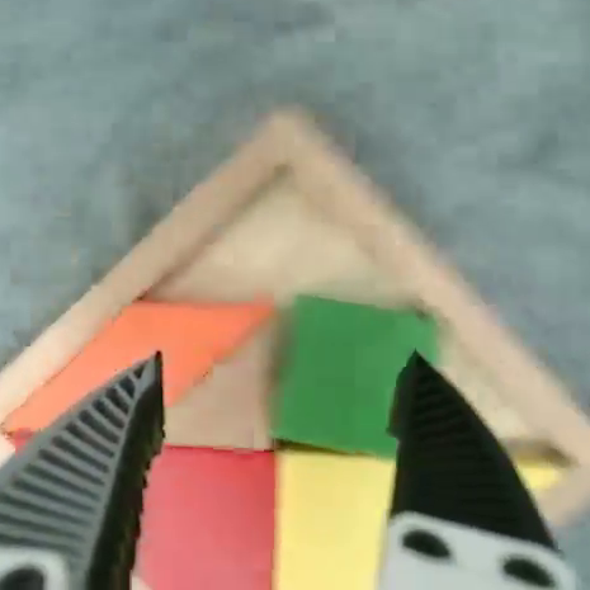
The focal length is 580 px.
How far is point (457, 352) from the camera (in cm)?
12.5
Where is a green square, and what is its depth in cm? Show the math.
Location: (348, 352)
Endpoints: (341, 451), (367, 306)
Size in the image = sqrt((367 - 341)^2 + (451 - 306)^2) = 147 px
Actual size ≈ 3.2 cm
Depth = focal length * actual size / size in the image = 580 * 3.2 / 147 = 12.6 cm
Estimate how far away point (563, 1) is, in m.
0.111
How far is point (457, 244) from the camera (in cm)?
12.3
